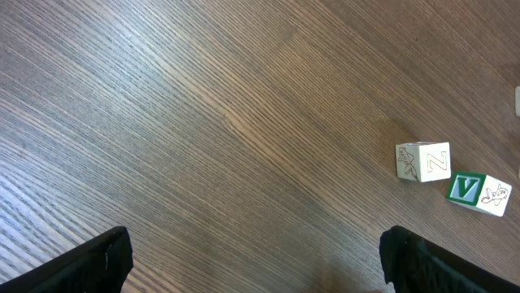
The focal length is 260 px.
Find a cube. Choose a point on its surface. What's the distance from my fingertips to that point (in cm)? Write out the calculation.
Where the fingertips would meet: pixel (258, 240), depth: about 9.5 cm
Cube: pixel (423, 163), depth: about 21.3 cm
Ahead = object depth - fingertip depth = 21.3 - 9.5 = 11.8 cm
Right of the fingertips: about 13.3 cm
Down from the fingertips: about -2.1 cm
Total distance = sqrt(ahead^2 + right^2 + down^2) = sqrt(11.8^2 + 13.3^2 + (-2.1)^2) = 17.9 cm
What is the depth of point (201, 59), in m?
0.206
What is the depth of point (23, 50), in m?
0.182
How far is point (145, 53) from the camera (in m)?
0.198
